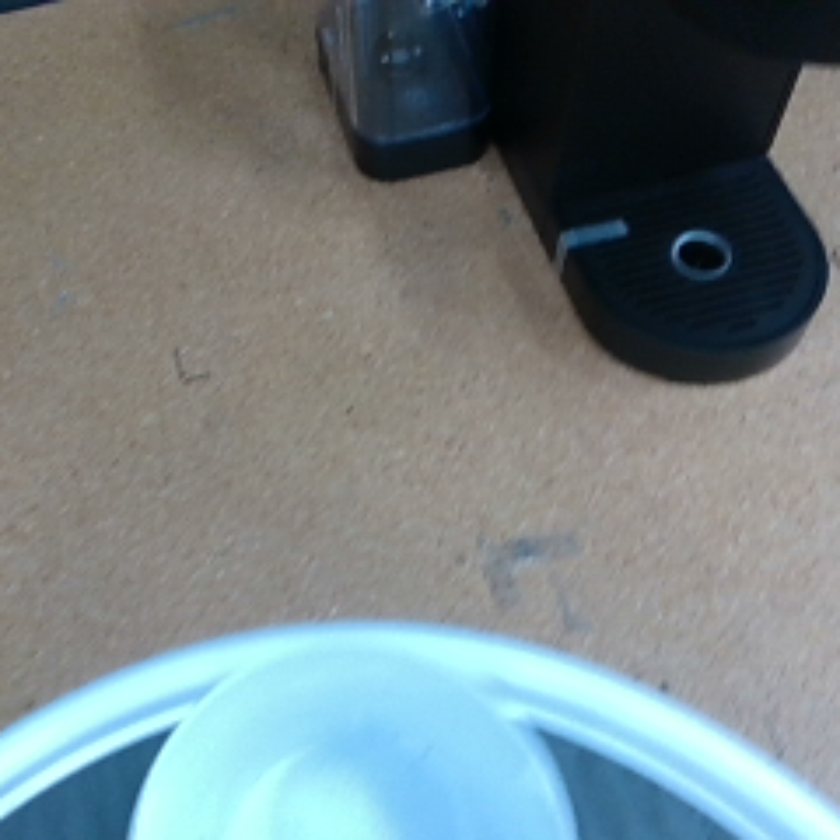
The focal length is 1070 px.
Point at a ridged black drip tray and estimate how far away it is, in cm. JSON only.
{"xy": [698, 274], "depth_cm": 51.4}
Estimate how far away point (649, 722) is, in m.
0.254
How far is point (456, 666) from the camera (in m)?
0.262
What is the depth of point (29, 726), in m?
0.257
